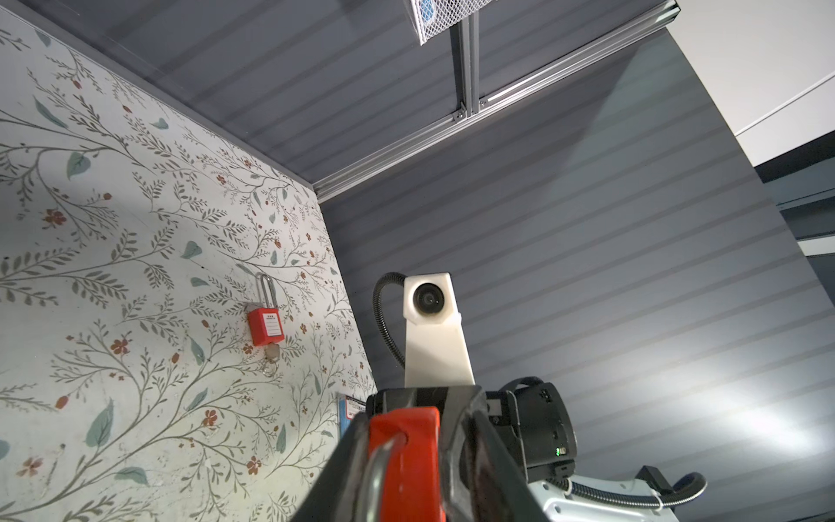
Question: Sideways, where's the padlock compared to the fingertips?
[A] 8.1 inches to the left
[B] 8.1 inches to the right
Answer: A

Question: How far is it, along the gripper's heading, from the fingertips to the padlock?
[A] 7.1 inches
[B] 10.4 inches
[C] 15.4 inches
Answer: B

